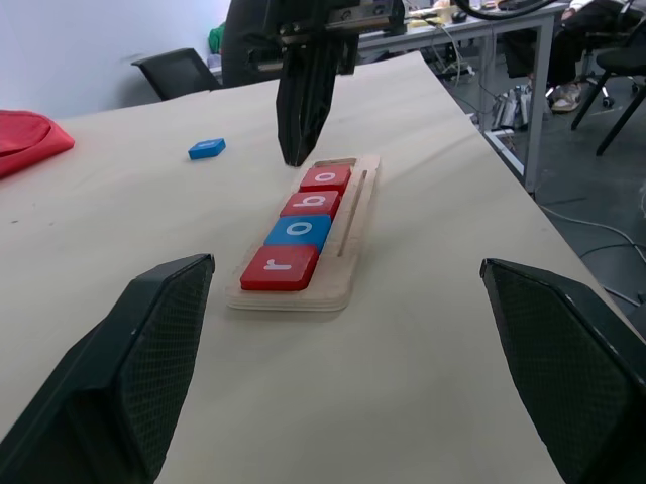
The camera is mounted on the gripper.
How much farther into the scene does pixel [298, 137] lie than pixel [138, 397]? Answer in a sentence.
My estimate is 0.18m.
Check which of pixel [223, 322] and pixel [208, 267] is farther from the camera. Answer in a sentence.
The more distant is pixel [223, 322].
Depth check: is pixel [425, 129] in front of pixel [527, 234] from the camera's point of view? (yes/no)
No
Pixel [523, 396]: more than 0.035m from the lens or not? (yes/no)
Yes
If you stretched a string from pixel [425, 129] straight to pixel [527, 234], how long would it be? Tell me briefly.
Approximately 0.18m.
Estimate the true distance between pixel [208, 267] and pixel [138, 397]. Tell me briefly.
Just about 0.04m.
